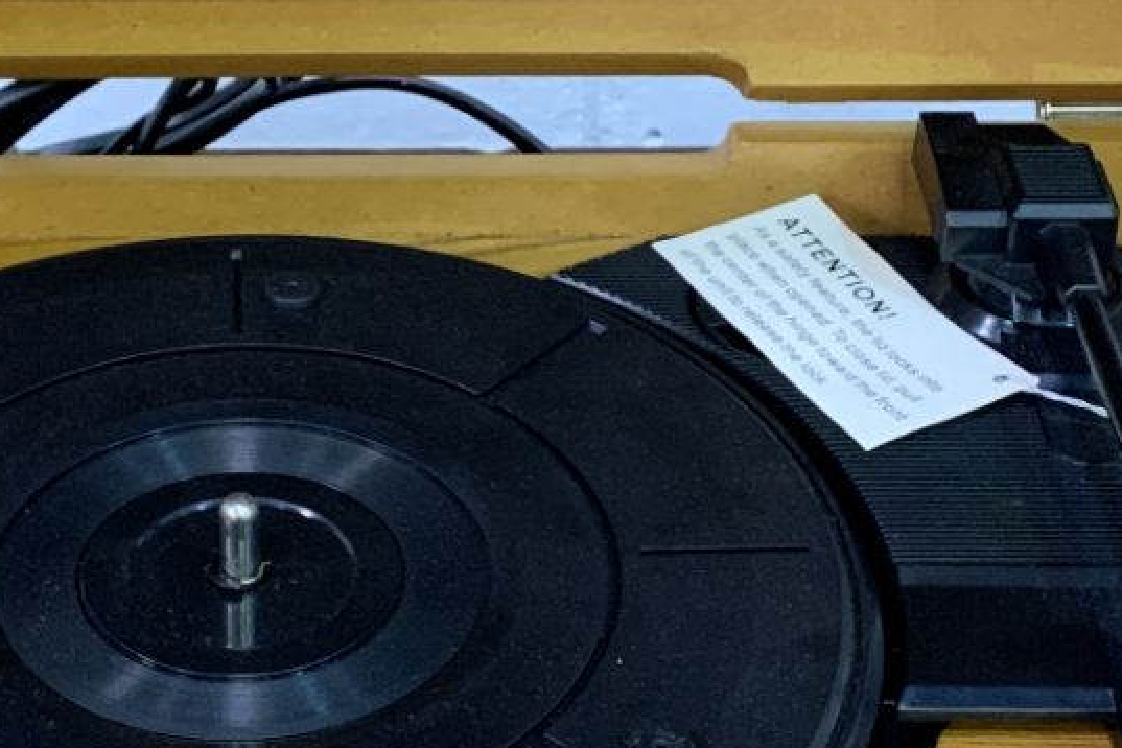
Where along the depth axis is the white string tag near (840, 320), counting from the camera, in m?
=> 0.722 meters
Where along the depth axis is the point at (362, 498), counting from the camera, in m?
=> 0.666 meters
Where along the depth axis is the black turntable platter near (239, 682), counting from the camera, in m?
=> 0.617 meters
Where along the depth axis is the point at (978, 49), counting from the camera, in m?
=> 0.748 meters
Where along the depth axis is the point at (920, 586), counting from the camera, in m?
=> 0.659 meters
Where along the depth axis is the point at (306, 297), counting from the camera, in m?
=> 0.715 meters
